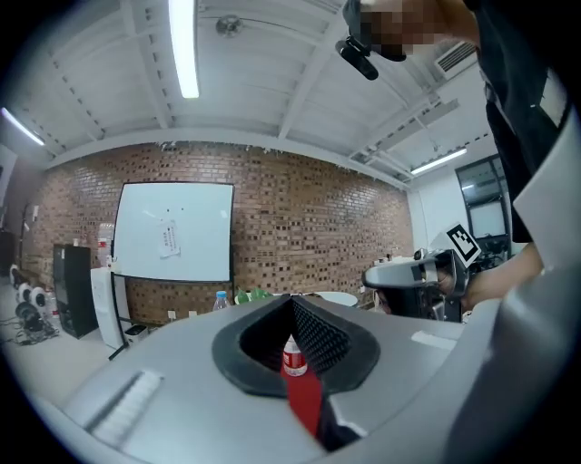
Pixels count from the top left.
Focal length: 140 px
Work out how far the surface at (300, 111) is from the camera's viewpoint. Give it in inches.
61.7in
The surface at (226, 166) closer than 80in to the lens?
yes
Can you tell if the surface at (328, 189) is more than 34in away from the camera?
yes
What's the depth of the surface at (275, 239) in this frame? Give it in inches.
64.1in
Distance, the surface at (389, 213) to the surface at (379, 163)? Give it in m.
1.140m
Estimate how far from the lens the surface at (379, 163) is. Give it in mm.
2562mm
